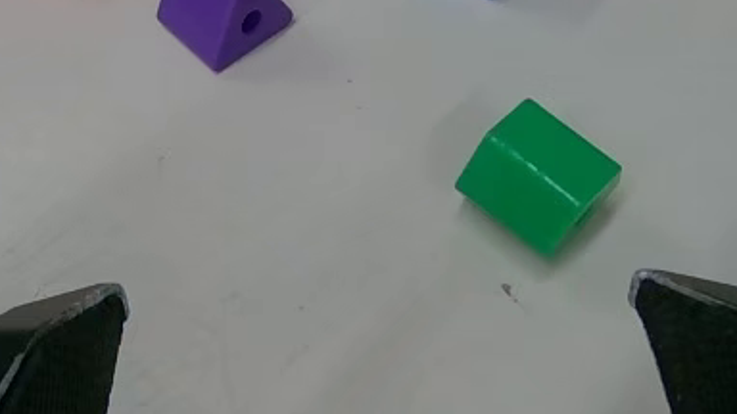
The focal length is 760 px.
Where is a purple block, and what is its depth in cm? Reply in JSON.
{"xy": [217, 4], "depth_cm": 21.5}
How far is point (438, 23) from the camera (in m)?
0.237
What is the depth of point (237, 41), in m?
0.222
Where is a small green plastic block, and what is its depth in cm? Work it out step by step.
Position in the image: (536, 175)
Endpoints: (484, 138), (586, 214)
Size in the image = sqrt((586 - 484)**2 + (214 - 138)**2) = 127 px
True size ~ 3.0 cm
Distance = focal length * true size / size in the image = 760 * 3.0 / 127 = 18.0 cm
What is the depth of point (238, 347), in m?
0.184
